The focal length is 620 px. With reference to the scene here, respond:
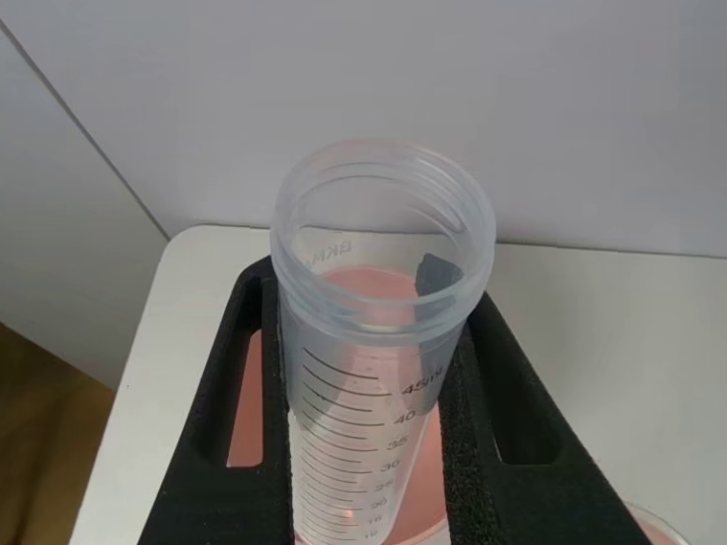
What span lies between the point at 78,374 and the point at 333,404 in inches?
51.51

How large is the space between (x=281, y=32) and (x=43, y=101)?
0.547 ft

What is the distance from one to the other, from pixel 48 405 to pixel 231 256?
1002 millimetres

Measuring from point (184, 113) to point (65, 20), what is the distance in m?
0.077

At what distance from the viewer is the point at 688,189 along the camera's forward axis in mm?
353

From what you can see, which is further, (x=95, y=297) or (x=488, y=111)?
(x=95, y=297)

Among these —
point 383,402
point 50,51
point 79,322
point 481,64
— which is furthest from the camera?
point 79,322

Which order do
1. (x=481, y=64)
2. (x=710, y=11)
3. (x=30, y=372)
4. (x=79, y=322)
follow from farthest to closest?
(x=30, y=372) → (x=79, y=322) → (x=481, y=64) → (x=710, y=11)

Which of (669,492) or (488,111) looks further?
(669,492)

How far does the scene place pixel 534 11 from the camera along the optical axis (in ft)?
0.861

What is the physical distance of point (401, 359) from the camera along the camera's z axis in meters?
0.100

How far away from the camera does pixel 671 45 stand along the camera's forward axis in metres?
0.270

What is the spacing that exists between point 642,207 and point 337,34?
20.5cm

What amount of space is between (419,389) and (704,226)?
336 millimetres

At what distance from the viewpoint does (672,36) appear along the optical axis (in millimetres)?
266

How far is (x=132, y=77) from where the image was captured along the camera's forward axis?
0.327 meters

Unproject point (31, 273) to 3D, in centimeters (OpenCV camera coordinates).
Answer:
(-36.0, 0.1, 63.7)

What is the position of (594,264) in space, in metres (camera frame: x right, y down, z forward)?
(0.148, -0.004, 0.416)

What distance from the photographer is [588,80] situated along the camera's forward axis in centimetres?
29.2

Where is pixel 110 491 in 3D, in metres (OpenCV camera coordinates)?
(-0.168, 0.145, 0.389)

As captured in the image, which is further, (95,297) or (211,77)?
(95,297)

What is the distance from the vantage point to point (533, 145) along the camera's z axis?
0.336m

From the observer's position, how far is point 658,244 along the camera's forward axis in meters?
0.405
